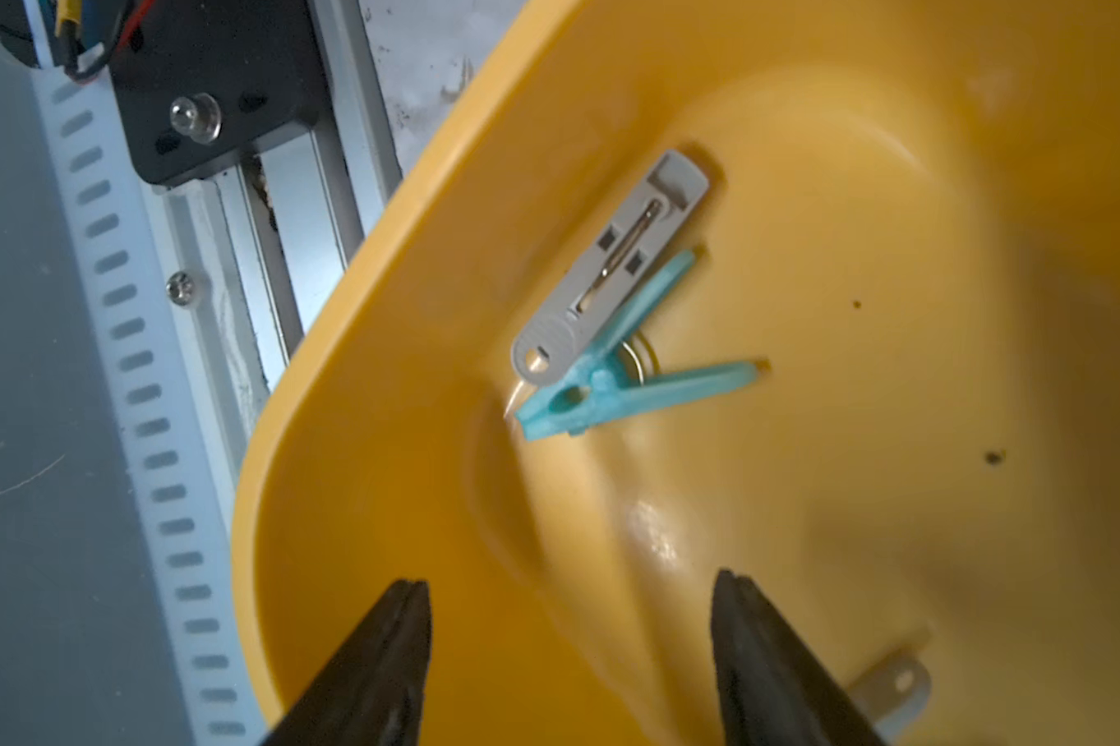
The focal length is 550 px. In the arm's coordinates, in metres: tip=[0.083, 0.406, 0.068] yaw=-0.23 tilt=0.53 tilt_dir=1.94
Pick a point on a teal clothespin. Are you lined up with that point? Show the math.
Teal clothespin: pixel (598, 395)
Where the gripper would land: (635, 505)
Gap right in the picture ≈ -0.005 m
Gap up in the picture ≈ 0.027 m
Picture right, in the arm's axes = (cos(yaw), sin(yaw)) = (cos(-0.23), sin(-0.23)) = (0.974, -0.228)
Picture up, in the arm's axes = (-sin(yaw), cos(yaw)) = (0.228, 0.974)
Move = gap right × picture right + gap up × picture up = -0.005 × (0.974, -0.228) + 0.027 × (0.228, 0.974) = (0.001, 0.027) m
Goal = tip + move = (0.083, 0.406) + (0.001, 0.027) = (0.084, 0.433) m
Distance to move = √(0.001² + 0.027²) = 0.027 m
Lined up (within 0.02 m)? 0.027 ≥ 0.02, so no
